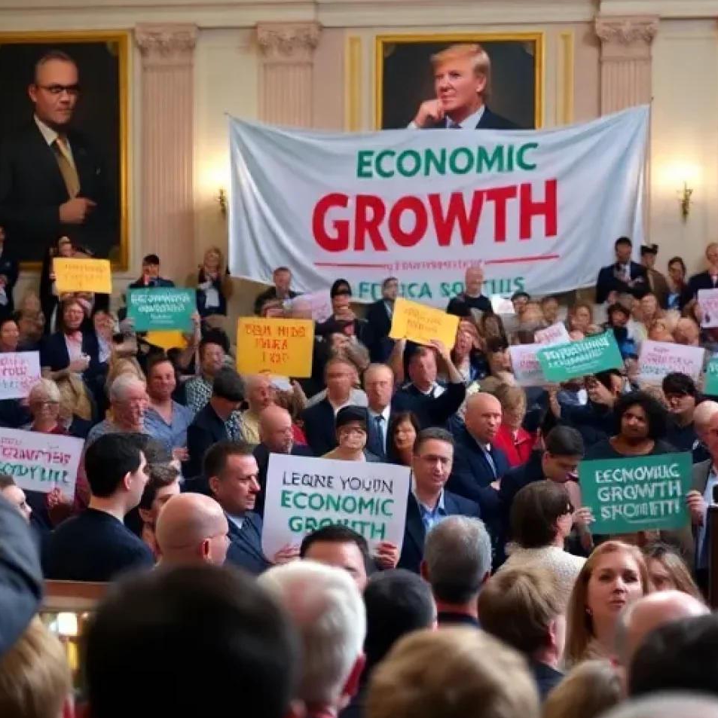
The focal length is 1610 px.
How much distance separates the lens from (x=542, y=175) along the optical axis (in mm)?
16789

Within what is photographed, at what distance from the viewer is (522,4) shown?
1800cm

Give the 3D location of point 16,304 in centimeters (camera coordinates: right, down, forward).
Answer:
(-397, -64, 1889)

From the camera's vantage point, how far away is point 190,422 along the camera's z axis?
9480 millimetres

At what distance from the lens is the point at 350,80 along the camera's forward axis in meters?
18.5

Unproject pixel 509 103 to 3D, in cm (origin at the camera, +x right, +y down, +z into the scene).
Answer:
(170, -288, 1811)

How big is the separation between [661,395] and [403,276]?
26.3ft

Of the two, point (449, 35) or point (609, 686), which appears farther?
point (449, 35)

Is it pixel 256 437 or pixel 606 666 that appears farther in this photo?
pixel 256 437

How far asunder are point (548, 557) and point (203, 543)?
1233 mm

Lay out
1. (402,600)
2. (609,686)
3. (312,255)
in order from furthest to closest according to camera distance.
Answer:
1. (312,255)
2. (402,600)
3. (609,686)

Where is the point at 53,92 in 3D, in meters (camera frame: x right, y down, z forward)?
(-3.54, -3.10, 18.86)

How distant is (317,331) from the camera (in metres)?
14.2

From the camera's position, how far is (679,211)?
17.7 meters

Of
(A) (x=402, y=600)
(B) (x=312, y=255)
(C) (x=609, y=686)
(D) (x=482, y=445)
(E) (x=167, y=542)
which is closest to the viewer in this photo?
(C) (x=609, y=686)

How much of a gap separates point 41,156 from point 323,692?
54.5 ft

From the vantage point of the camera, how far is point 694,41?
17731mm

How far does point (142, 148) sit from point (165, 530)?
1420 centimetres

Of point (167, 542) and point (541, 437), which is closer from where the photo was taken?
point (167, 542)

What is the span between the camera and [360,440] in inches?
302

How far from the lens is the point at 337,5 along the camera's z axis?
18.4 metres

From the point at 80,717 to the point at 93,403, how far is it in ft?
28.8

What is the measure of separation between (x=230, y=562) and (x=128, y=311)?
26.6 ft
